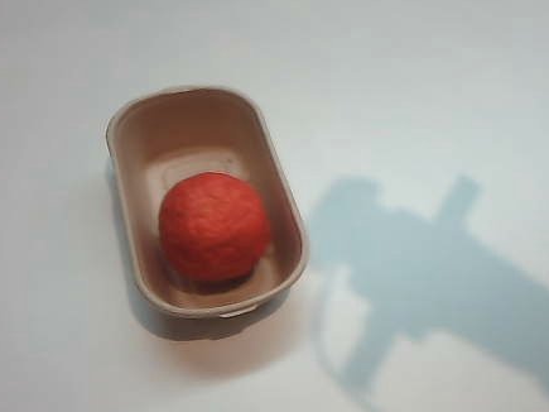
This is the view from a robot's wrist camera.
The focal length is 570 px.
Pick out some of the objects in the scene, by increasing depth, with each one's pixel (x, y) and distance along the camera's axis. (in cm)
- red ball: [213, 225]; 36.4 cm
- brown plastic container: [154, 142]; 45.3 cm

